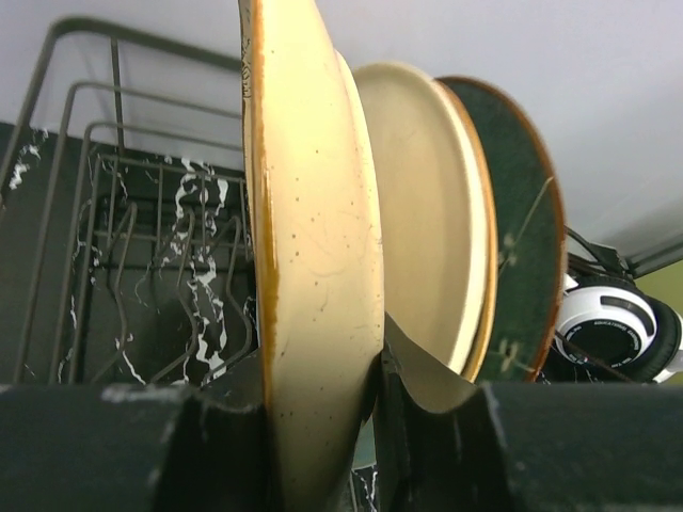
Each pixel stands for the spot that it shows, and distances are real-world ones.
Euclidean point (574, 102)–point (127, 174): 36.2 cm
more remote of point (574, 102) and point (536, 275): point (574, 102)
farther item, point (344, 419) vs point (183, 97): point (183, 97)
point (298, 313) camera range: 8.1 cm
